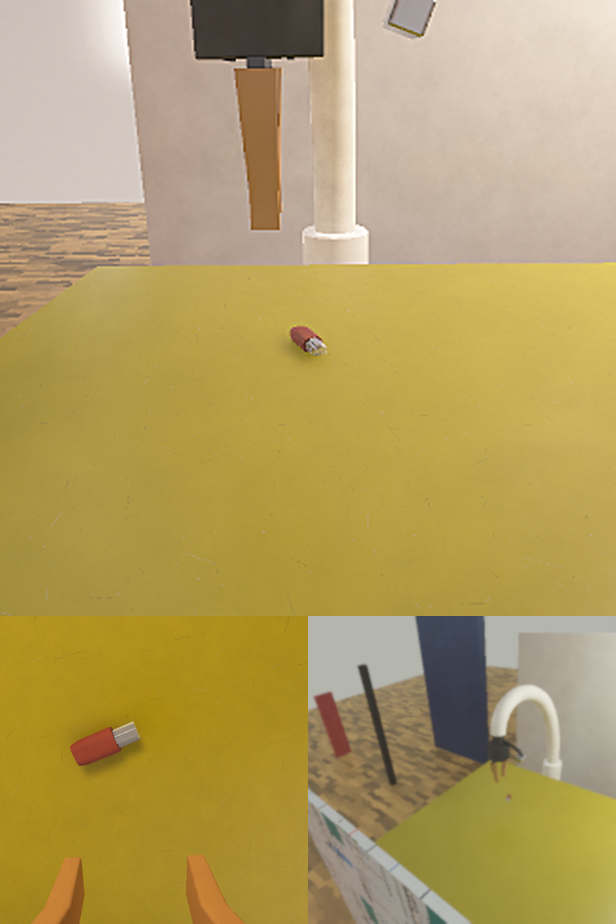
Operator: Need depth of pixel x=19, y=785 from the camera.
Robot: 9.7 inches
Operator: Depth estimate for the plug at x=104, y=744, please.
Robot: 8.9 inches
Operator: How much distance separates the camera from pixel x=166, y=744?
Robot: 9.4 inches
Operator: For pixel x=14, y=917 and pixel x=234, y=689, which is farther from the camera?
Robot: pixel x=14, y=917
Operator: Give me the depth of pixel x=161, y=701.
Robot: 9.0 inches
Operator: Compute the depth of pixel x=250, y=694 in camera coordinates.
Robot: 9.0 inches
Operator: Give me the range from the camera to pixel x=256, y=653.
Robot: 8.7 inches
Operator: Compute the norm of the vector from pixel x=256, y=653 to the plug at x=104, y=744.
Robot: 4.4 inches
